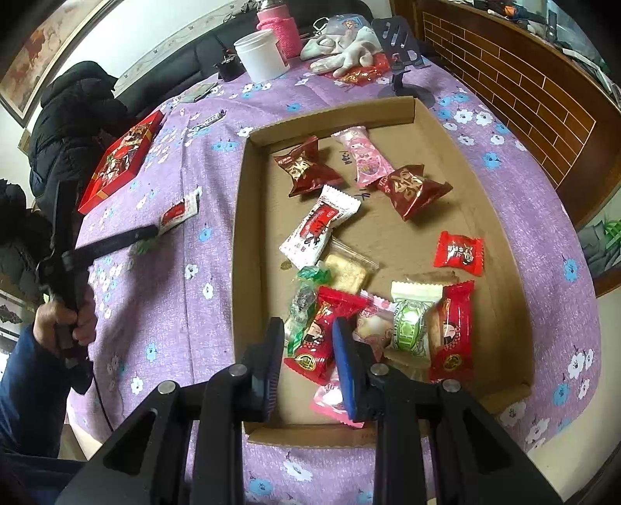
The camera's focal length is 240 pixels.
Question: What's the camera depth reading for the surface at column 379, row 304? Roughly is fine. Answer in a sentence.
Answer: From the viewpoint of this photo, the surface at column 379, row 304 is 16 cm away.

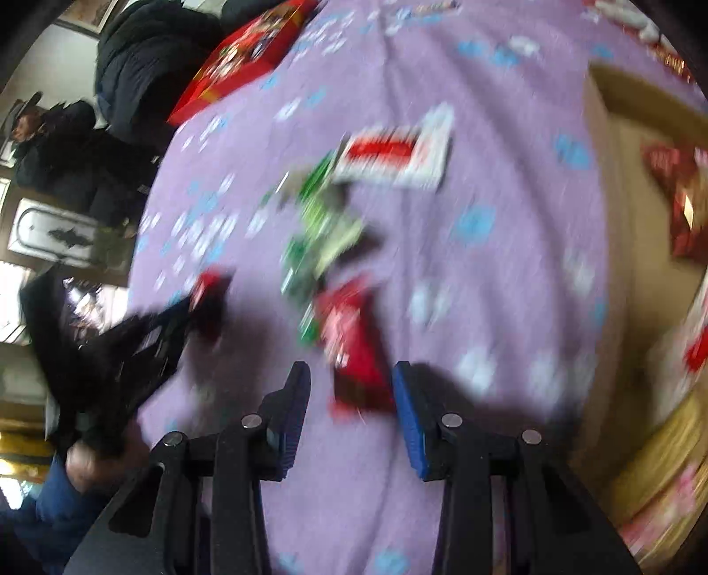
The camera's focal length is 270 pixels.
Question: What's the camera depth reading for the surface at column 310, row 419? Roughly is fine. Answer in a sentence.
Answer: From the viewpoint of this photo, the surface at column 310, row 419 is 15 cm away.

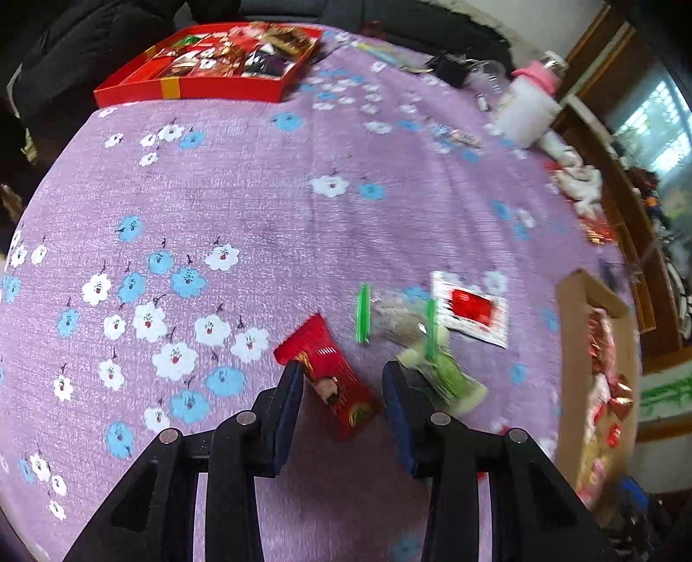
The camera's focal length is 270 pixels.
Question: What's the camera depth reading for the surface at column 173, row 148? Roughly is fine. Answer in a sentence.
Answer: From the viewpoint of this photo, the surface at column 173, row 148 is 17 cm away.

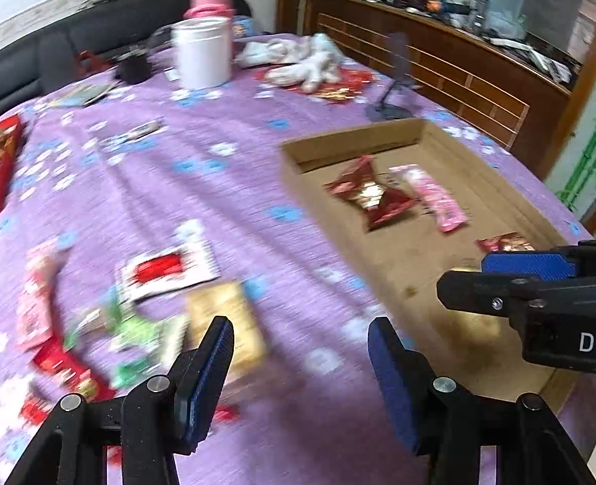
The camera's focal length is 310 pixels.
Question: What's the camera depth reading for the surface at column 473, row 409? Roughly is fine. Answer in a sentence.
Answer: From the viewpoint of this photo, the surface at column 473, row 409 is 6 cm away.

